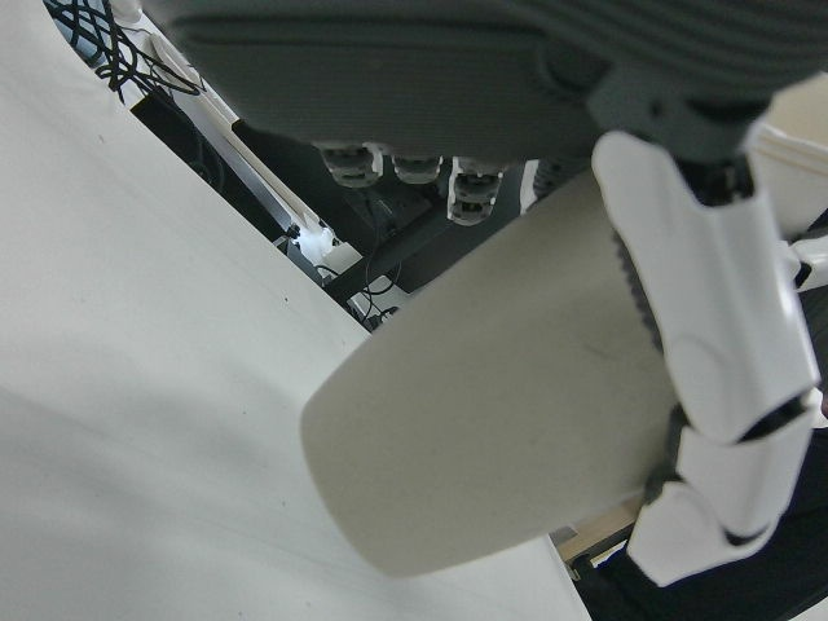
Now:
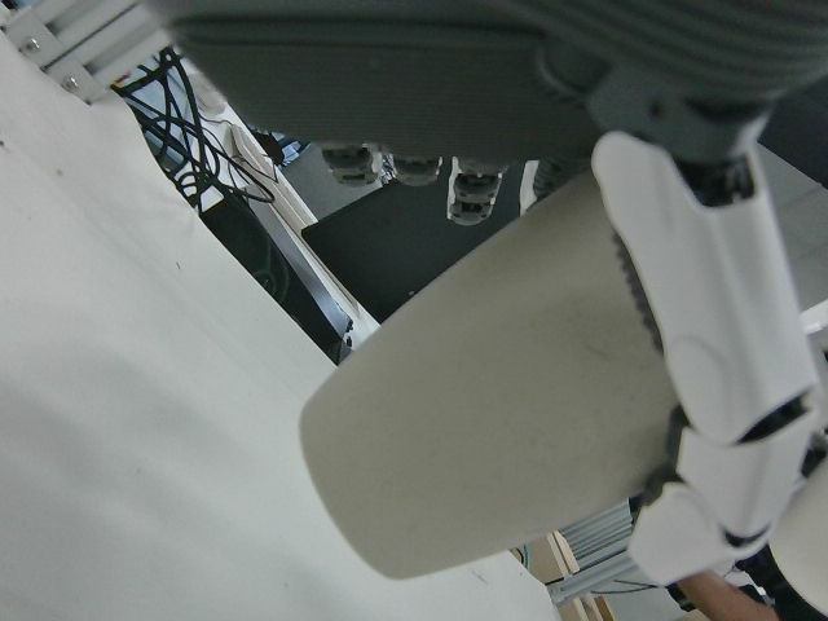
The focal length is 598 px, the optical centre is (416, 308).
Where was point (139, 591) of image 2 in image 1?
[98, 398]
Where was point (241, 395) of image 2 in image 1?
[183, 260]
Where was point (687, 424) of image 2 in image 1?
on the gripper
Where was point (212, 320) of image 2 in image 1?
[145, 192]
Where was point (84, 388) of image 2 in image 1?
[18, 229]
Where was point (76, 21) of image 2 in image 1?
out of view
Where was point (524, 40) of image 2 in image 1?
on the gripper
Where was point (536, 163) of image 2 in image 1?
on the gripper
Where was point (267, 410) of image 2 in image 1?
[212, 277]
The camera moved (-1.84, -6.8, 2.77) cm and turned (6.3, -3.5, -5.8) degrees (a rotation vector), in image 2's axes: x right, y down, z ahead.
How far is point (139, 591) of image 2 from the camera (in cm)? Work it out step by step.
Match in image 1: (98, 398)
Lens distortion: small
Without the rotation = (98, 398) rotated by (-6.3, 3.5, 5.8) degrees = (127, 432)
Parallax in y = 432 - 591 = -159 px
Pixels from centre = 432 - 308 = 124 px
Depth = (focal length * move down - pixels from centre * move ahead) / parallax = (598 * (-6.8) - 124 * 2.77) / (-159) = (-4066.4 - 343.48) / (-159) = -4409.88 / (-159) = 27.7 cm
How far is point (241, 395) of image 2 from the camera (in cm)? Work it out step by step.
Match in image 1: (183, 260)
Lens distortion: small
Without the rotation = (183, 260) rotated by (-6.3, 3.5, 5.8) degrees = (228, 305)
Parallax in y = 305 - 395 = -90 px
Pixels from centre = 305 - 308 = -3 px
Depth = (focal length * move down - pixels from centre * move ahead) / parallax = (598 * (-6.8) - (-3) * 2.77) / (-90) = (-4066.4 - (-8.31)) / (-90) = -4058.09 / (-90) = 45.1 cm
